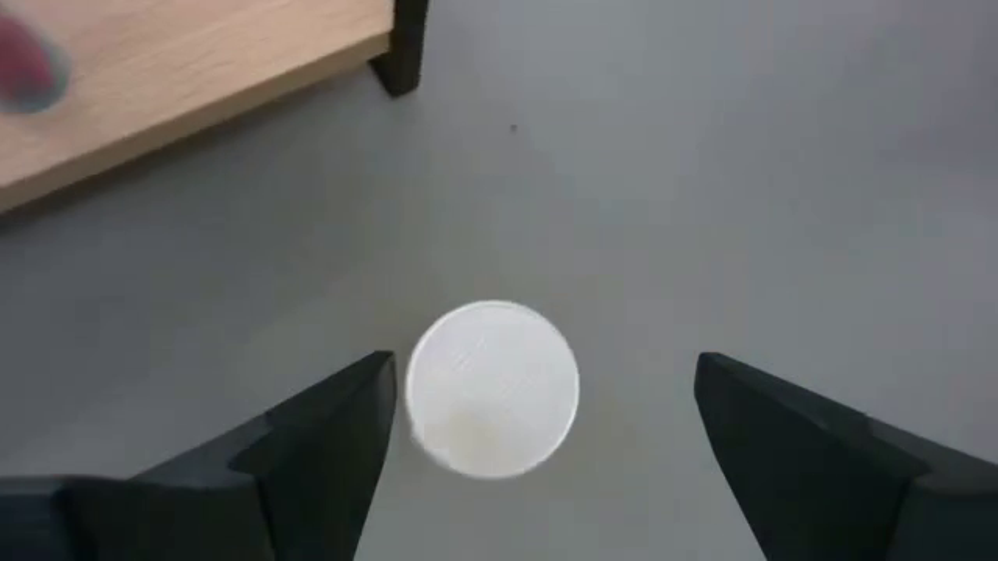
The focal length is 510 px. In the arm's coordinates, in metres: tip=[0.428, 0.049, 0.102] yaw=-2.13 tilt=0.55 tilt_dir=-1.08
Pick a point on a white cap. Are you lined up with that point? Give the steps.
White cap: at (495, 387)
Where the gripper would land: (511, 369)
Gap right in the picture ~ -0.005 m
Gap up in the picture ~ -0.004 m
Picture right, in the arm's axes = (cos(yaw), sin(yaw)) = (cos(-2.13), sin(-2.13)) = (-0.531, -0.848)
Picture up, in the arm's axes = (-sin(yaw), cos(yaw)) = (0.848, -0.531)
Move = gap right * picture right + gap up * picture up = -0.005 * (-0.531, -0.848) + (-0.004) * (0.848, -0.531) = (-0.001, 0.006) m
Target = tip + move = (0.428, 0.049) + (-0.001, 0.006) = (0.427, 0.055) m
Length of the move = sqrt((-0.001)**2 + 0.006**2) = 0.006 m
Lined up (within 0.02 m)? 0.006 < 0.02, so yes
